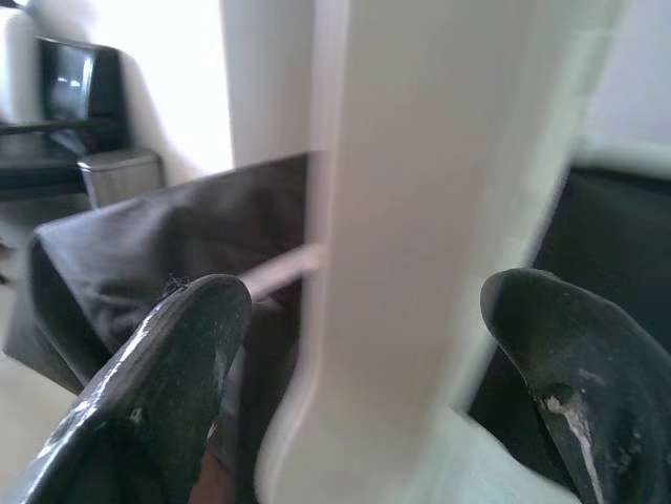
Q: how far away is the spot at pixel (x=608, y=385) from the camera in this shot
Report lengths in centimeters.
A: 6.4 centimeters
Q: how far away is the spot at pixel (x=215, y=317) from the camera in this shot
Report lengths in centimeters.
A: 8.1 centimeters
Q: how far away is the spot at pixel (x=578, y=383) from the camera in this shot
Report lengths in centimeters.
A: 6.9 centimeters
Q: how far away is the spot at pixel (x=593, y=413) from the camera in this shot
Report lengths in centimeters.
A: 6.5 centimeters
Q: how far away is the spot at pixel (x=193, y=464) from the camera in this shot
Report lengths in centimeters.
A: 6.7 centimeters
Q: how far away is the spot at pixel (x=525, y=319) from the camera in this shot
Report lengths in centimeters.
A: 8.5 centimeters
